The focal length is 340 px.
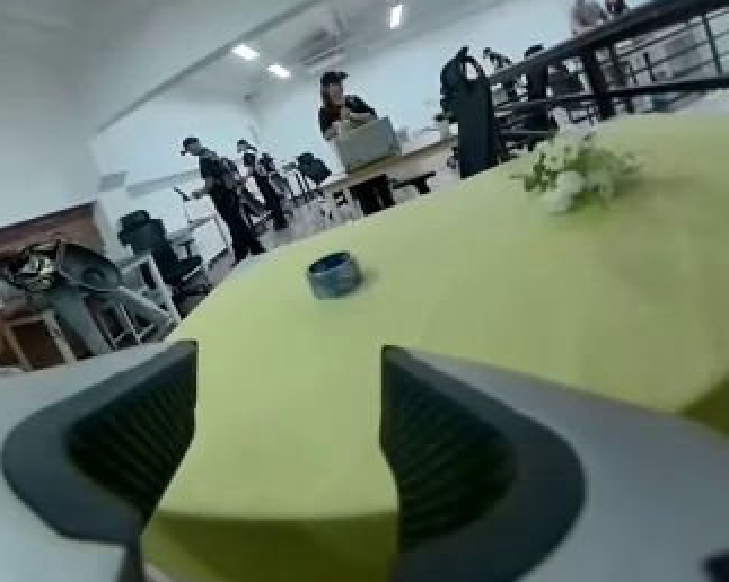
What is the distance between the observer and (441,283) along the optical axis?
46.7 cm

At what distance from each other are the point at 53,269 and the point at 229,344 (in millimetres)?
1794

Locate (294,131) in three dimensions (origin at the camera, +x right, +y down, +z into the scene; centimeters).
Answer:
(-120.1, -284.9, 562.9)

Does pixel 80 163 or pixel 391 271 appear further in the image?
pixel 80 163

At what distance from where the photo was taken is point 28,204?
1.943 metres

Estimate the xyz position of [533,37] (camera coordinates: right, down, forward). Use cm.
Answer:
(300.3, -379.1, 446.2)

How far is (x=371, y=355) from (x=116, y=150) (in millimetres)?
3896

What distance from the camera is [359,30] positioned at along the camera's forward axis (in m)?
4.560

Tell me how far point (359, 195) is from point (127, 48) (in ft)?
8.578

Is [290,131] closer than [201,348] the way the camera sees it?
No

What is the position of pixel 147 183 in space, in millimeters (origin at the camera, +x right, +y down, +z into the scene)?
(-2637, -1207, 3486)

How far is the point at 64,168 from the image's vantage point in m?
2.280

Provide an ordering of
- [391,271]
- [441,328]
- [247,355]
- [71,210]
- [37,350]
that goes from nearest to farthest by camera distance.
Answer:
[441,328], [247,355], [391,271], [37,350], [71,210]

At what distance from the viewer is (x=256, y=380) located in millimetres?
406

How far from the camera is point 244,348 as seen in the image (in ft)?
1.610

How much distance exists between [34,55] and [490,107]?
408.8 centimetres

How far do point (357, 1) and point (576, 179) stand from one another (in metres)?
5.778

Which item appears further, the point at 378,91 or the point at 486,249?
the point at 378,91

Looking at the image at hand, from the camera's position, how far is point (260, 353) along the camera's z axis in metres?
0.463

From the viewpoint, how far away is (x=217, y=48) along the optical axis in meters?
2.101

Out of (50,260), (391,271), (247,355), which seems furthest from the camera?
(50,260)

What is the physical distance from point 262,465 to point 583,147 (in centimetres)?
56.2

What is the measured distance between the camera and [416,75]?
4898 millimetres
